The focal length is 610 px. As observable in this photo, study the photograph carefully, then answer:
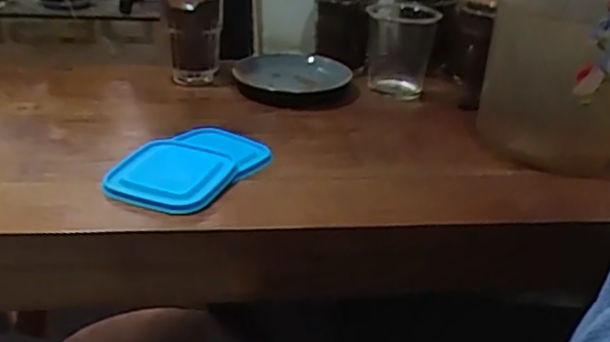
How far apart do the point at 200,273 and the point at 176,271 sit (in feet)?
0.065

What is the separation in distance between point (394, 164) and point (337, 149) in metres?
0.059

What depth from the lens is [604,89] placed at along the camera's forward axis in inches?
21.54

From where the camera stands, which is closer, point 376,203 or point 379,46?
point 376,203

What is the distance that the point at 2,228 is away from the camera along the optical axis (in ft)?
1.463

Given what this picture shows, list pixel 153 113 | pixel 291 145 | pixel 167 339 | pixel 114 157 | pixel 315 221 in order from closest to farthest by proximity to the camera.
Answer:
pixel 315 221, pixel 114 157, pixel 291 145, pixel 153 113, pixel 167 339

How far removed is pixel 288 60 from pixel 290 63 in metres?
0.013

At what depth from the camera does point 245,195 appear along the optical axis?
1.689 ft

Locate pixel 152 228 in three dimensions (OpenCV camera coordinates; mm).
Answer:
(-117, 44, 465)

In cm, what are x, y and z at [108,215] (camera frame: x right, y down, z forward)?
(-15.1, 3.4, 46.6)

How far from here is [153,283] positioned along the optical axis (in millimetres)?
508

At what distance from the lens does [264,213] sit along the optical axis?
486 millimetres

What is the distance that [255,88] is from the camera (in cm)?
70.4

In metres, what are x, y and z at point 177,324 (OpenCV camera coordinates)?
(-0.168, 0.201, 0.797)

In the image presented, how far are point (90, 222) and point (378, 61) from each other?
1.619ft

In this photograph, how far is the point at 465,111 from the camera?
2.331 ft

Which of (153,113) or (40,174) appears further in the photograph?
(153,113)

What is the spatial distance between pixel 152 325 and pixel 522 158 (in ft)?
1.667

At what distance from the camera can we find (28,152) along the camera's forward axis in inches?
21.98

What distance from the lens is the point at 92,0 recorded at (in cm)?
82.2

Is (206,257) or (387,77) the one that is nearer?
(206,257)

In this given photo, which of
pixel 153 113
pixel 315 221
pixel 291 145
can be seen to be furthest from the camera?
pixel 153 113

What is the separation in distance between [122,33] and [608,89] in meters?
0.600
